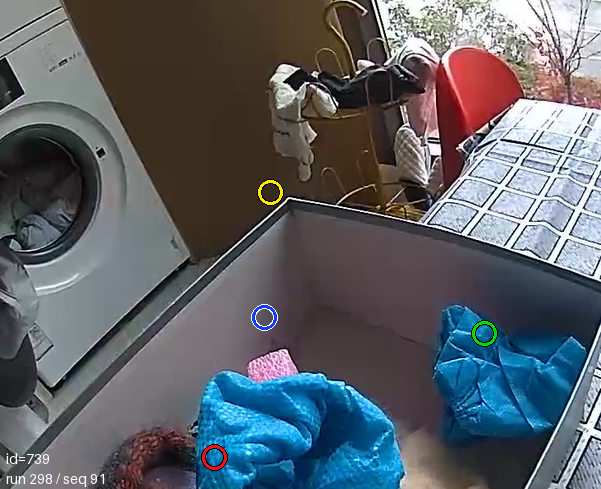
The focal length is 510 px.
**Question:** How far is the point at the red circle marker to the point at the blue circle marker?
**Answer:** Just about 241 mm.

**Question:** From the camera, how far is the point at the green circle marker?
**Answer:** Somewhere near 228 mm.

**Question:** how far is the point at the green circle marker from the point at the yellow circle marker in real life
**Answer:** About 1181 mm.

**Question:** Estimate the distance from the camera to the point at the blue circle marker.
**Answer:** I'd estimate 326 mm.

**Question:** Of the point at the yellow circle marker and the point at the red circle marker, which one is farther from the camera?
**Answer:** The point at the yellow circle marker is further away.

